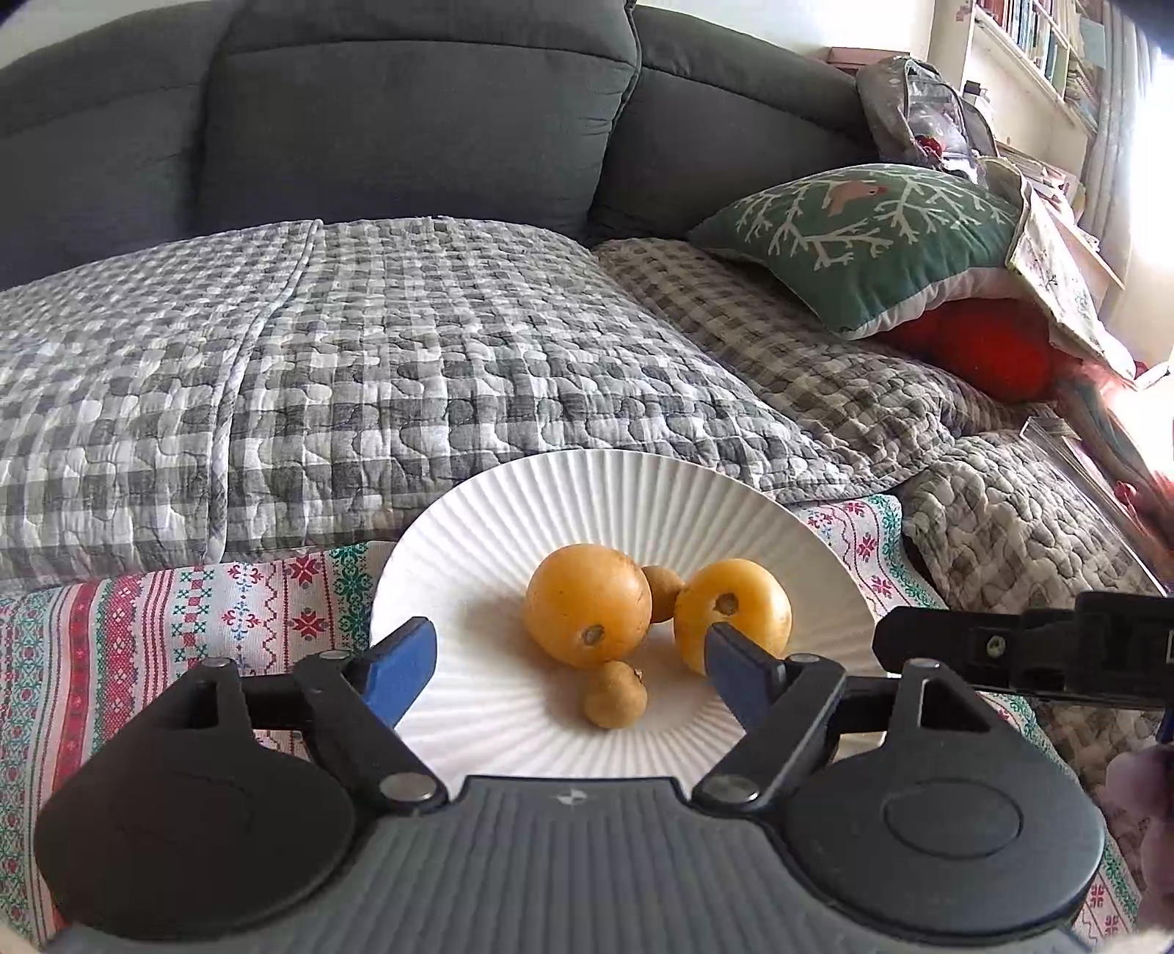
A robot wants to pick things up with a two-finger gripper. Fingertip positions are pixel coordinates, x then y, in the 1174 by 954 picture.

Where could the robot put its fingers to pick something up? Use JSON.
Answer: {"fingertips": [[502, 586], [671, 693]]}

